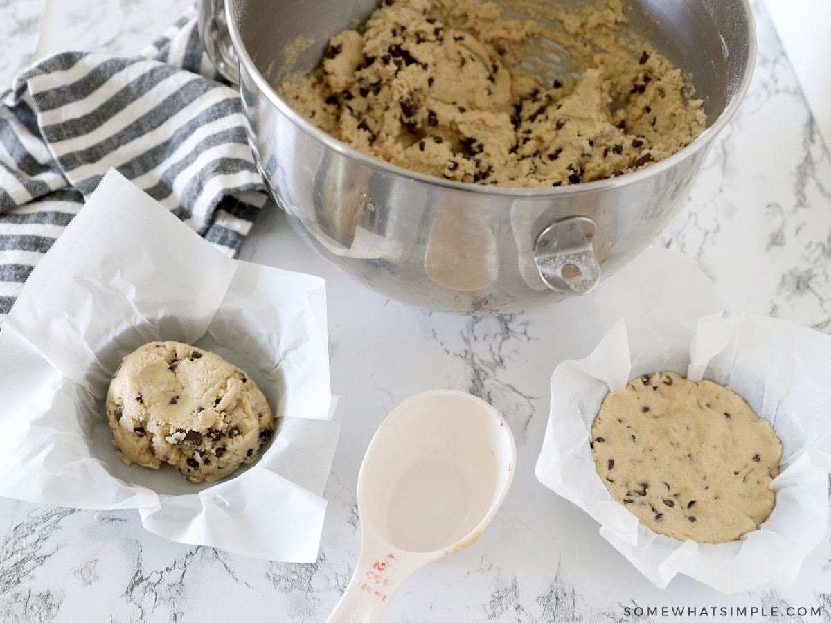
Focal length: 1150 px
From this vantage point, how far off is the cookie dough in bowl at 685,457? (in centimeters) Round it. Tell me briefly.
54 centimetres from the camera.

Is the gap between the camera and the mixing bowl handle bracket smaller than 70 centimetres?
yes

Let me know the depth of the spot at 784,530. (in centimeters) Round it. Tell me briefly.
Maybe 51 centimetres.

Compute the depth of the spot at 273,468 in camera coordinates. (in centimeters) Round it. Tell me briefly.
Depth: 52 centimetres.

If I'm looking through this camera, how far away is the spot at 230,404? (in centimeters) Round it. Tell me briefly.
Roughly 53 centimetres.

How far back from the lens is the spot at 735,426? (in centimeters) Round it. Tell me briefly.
55 centimetres, roughly.

